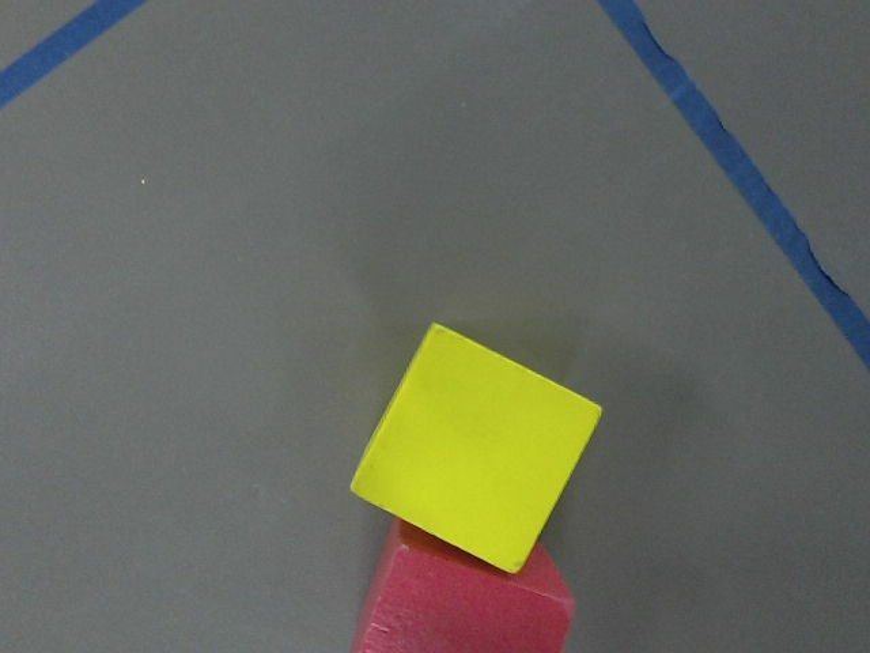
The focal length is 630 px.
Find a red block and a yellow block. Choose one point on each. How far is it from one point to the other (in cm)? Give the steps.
Red block: pixel (437, 599), depth ≈ 15.6 cm
Yellow block: pixel (476, 448), depth ≈ 16.1 cm
Gap in the image plane ≈ 3.8 cm
Depth gap = 16.1 − 15.6 = 0.5 cm
Total distance = √(gap in the image plane² + depth gap²) = √(3.8² + 0.5²) = 3.8 cm
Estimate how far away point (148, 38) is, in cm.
21.0
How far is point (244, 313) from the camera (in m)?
0.212
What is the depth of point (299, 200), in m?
0.212
